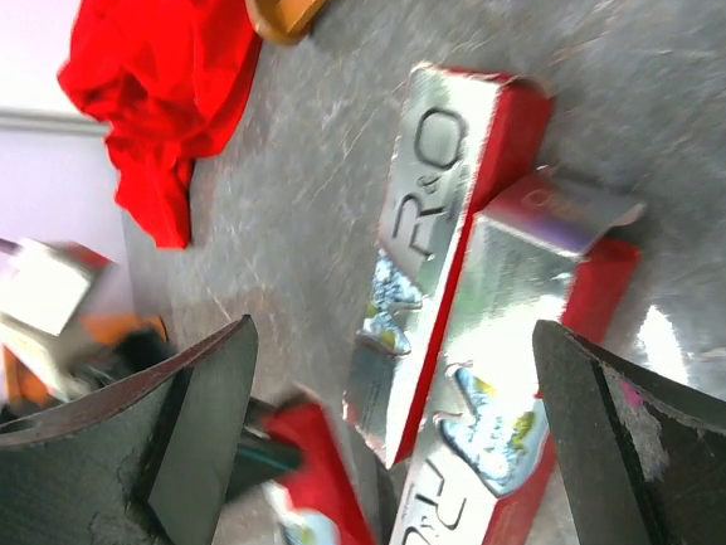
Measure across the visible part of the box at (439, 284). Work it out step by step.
Real span ≈ 17.9 cm
Endpoints: (402, 459), (484, 73)
Span in the image = √((484 − 402)² + (459 − 73)²) = 395 px
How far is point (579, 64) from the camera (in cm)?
19.5
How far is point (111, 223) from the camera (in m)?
0.867
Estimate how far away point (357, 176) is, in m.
0.311
